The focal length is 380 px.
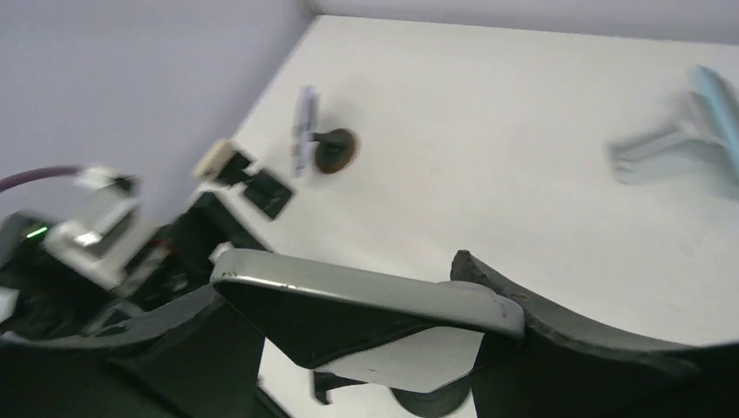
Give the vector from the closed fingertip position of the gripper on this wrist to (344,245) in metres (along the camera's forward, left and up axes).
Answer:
(0.445, 0.038, -0.034)

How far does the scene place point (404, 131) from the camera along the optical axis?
637 mm

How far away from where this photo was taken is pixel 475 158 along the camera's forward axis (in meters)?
0.56

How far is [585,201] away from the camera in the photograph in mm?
469

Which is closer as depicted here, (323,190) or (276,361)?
(276,361)

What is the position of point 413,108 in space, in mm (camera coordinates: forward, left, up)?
(651, -76, 180)

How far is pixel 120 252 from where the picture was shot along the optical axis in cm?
28.0

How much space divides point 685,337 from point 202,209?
0.48 meters

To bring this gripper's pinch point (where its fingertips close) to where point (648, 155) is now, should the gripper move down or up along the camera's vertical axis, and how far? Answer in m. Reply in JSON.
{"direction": "up", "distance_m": 0.086}

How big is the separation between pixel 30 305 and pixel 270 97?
0.65 metres

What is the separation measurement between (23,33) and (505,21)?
2.518 ft

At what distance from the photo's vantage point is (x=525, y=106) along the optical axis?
558mm

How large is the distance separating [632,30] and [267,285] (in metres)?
0.67

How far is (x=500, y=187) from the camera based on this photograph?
523mm

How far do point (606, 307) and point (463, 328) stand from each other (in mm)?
420

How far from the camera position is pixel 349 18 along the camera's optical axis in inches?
33.06

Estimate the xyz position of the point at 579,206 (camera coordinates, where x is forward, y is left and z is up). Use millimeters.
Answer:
(469, -262, 7)

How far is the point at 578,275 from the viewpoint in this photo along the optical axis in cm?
43.9

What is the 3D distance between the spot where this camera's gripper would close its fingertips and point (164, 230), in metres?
0.23

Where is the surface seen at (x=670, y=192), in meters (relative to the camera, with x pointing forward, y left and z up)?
(0.432, -0.349, 0.023)

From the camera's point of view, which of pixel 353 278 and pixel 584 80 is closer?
pixel 353 278

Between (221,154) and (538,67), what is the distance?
1.643ft

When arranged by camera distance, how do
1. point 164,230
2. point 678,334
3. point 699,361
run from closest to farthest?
point 699,361
point 164,230
point 678,334

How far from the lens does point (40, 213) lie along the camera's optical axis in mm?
663

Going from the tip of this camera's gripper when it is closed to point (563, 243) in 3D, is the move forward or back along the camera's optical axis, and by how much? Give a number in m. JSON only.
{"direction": "forward", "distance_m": 0.310}

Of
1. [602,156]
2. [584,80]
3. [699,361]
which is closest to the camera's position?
[699,361]
